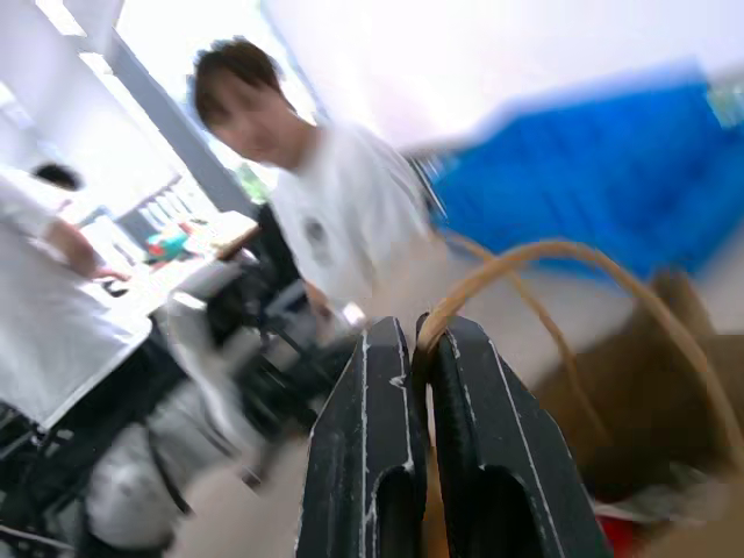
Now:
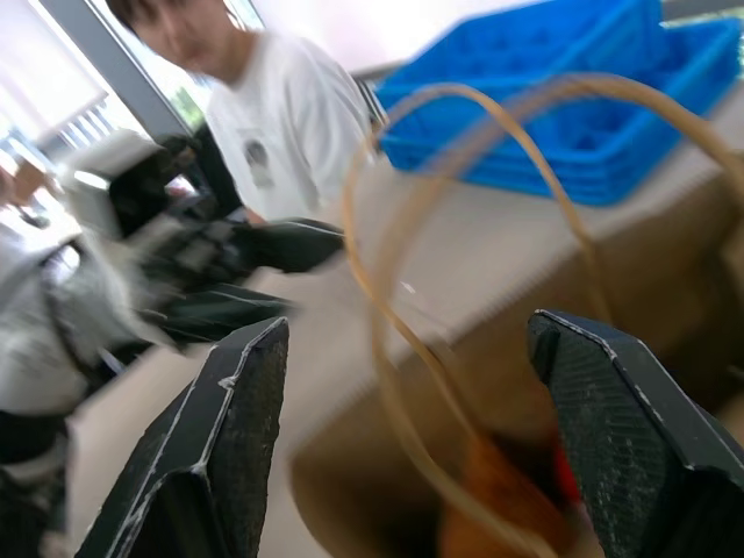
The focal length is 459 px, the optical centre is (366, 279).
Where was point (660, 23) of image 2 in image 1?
[719, 122]
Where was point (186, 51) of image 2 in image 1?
[254, 145]
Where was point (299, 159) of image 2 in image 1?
[357, 240]
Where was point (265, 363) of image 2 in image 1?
on the gripper
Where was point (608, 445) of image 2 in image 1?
on the gripper
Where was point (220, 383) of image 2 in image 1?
on the gripper
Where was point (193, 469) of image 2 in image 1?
on the gripper
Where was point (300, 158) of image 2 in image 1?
[358, 239]
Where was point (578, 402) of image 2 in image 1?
on the gripper
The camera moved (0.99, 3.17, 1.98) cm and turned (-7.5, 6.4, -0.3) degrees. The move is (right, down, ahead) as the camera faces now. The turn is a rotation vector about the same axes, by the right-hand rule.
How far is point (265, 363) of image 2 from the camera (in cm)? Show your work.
Same point in image 1: it moves with the camera, so can't triangulate
Depth by eye ≈ 8.5 cm
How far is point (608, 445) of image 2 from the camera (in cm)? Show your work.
Same point in image 1: it moves with the camera, so can't triangulate
Depth by eye ≈ 7.2 cm
